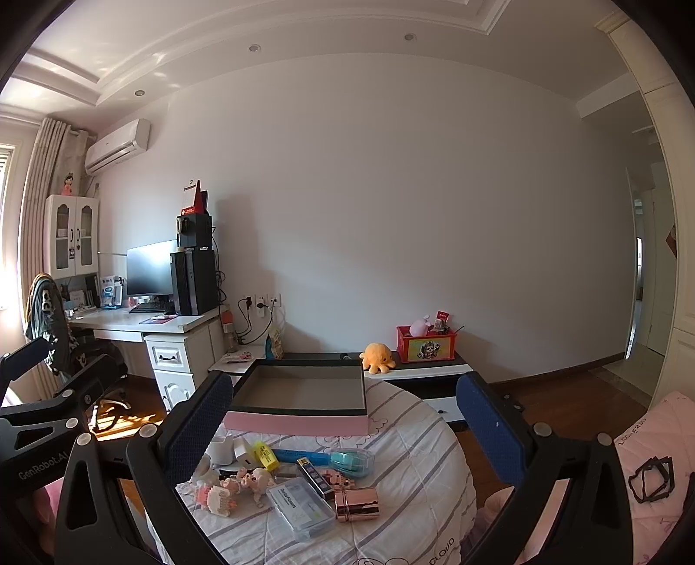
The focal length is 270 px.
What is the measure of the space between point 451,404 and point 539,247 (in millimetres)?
1324

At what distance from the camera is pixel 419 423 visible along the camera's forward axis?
0.467 m

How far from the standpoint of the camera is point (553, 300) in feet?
5.356

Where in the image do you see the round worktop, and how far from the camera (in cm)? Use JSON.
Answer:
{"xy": [417, 469], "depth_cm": 34.5}

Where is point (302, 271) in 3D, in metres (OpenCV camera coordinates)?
(-0.248, -0.164, 1.663)

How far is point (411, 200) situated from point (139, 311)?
2.026 meters

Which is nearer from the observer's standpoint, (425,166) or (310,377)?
(310,377)

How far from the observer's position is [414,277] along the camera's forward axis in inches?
64.95

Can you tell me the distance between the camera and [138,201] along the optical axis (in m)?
1.612

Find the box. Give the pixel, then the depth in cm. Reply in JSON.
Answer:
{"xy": [299, 393], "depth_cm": 60.7}

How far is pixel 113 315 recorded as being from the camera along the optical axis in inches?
56.03

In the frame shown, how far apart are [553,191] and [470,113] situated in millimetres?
898

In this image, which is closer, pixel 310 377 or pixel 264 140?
pixel 310 377

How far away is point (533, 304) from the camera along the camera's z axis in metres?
1.644

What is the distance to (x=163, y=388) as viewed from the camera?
1225mm

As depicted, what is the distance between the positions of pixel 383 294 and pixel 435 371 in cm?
58.1

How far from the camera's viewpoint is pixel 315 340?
1.723 metres

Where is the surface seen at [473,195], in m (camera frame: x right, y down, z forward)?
(0.882, -0.687, 1.562)
